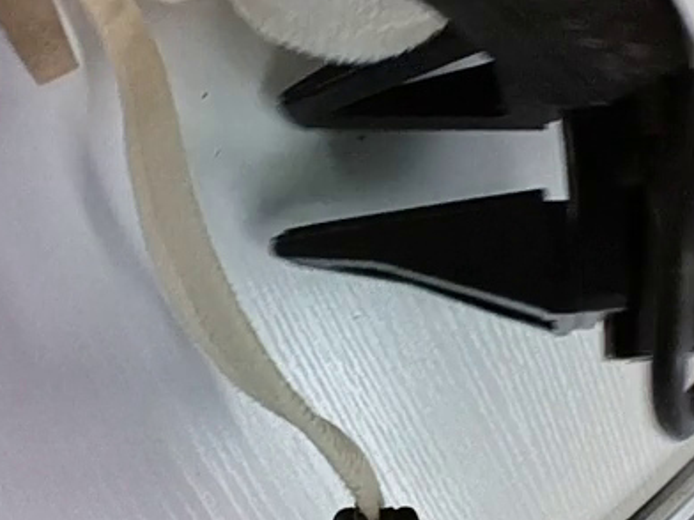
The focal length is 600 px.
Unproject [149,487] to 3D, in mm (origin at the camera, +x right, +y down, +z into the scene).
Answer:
(-58, 66, 161)

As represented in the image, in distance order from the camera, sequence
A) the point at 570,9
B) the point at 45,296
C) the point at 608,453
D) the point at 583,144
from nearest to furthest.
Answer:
1. the point at 570,9
2. the point at 583,144
3. the point at 45,296
4. the point at 608,453

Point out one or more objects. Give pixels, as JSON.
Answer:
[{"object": "tie string", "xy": [186, 275]}]

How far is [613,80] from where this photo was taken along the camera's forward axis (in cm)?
6.9

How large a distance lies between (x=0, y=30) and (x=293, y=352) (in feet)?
0.42

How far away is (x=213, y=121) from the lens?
0.17 m

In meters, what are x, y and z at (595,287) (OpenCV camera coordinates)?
(0.046, 0.005, 0.105)

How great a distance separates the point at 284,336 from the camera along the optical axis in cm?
17.3

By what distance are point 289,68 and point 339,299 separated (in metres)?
0.07

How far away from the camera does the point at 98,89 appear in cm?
15.7

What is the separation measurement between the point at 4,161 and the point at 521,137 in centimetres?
16.3

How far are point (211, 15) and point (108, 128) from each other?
0.04 metres

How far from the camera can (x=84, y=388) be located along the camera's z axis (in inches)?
6.14

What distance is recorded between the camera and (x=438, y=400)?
0.616ft

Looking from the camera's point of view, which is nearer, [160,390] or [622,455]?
[160,390]

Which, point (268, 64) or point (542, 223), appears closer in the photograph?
point (542, 223)

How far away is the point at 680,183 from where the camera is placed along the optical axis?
8.6 cm

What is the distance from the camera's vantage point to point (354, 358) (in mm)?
180
